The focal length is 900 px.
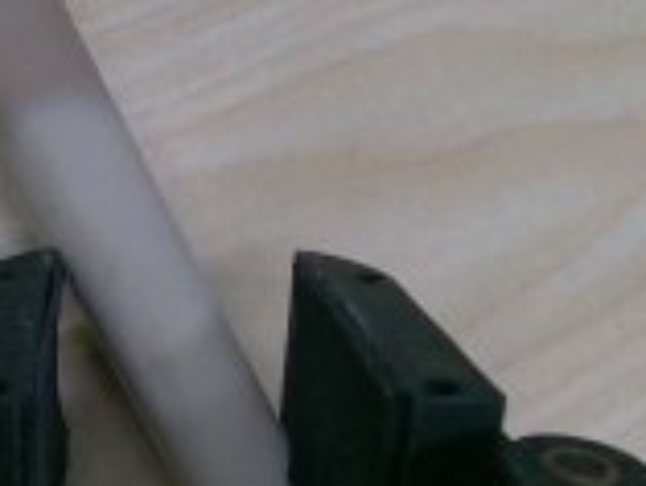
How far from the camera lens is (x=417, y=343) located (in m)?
0.083

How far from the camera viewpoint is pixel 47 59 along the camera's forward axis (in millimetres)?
106

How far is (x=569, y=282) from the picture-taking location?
0.444 feet

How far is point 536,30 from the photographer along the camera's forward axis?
146mm

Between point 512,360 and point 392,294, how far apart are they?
0.043 meters

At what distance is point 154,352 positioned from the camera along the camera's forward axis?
0.305ft

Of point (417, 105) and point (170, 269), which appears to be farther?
point (417, 105)

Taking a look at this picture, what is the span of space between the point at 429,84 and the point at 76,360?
2.56 inches

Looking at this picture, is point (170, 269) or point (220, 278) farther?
point (220, 278)

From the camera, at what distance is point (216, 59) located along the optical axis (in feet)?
0.425

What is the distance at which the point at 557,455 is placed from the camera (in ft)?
0.252

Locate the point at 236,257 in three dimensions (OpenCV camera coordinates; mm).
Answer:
(-12, 2, 122)

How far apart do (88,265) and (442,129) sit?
0.203 ft

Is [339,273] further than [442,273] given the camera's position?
No

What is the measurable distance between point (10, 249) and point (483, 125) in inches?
2.75

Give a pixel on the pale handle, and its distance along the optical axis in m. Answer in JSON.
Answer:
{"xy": [150, 306], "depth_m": 0.093}

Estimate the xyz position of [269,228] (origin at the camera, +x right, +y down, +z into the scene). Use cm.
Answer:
(-0.8, -0.2, 12.5)

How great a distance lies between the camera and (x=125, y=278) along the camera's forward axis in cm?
9.3
